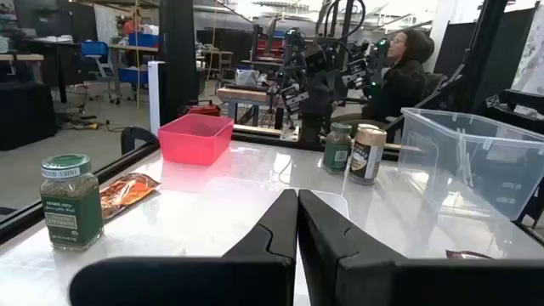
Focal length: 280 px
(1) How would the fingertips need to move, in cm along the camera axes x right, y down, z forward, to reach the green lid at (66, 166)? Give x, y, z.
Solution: (-23.2, -0.8, 18.2)
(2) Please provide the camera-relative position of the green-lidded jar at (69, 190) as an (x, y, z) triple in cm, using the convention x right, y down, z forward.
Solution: (-22.3, 3.9, 29.7)
